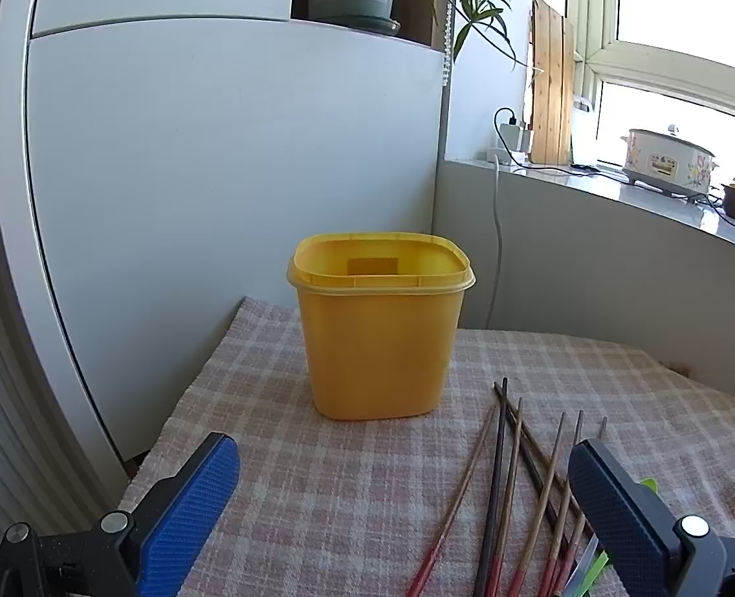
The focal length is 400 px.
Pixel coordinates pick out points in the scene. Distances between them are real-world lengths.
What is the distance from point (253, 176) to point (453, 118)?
15.14 inches

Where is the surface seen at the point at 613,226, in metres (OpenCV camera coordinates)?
(0.347, -0.109, 0.484)

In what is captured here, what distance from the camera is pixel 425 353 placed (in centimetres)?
31.3

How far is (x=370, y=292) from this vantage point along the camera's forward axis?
274mm

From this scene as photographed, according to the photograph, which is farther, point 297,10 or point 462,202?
point 462,202

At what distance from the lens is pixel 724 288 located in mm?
375

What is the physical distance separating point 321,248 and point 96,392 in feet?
1.064

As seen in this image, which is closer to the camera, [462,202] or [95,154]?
[95,154]

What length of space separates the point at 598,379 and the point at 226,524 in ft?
1.338

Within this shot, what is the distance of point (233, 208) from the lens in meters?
0.456

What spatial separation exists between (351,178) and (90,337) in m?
0.407

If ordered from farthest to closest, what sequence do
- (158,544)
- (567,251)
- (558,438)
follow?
(567,251) > (558,438) > (158,544)

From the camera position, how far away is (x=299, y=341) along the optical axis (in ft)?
1.503

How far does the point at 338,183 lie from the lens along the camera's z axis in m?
0.551

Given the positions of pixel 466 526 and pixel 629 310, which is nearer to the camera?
pixel 466 526

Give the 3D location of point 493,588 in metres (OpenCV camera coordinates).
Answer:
(0.074, 0.178, 0.189)

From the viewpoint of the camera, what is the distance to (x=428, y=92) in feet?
1.969

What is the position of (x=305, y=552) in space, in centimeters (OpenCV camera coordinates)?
(-4.4, 16.5, 22.3)

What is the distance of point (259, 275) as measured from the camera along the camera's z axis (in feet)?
1.685

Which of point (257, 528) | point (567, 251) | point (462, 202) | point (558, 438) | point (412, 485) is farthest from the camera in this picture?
point (462, 202)

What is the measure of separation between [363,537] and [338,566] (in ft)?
0.097

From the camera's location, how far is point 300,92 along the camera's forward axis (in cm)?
45.5

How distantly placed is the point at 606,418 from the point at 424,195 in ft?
1.589
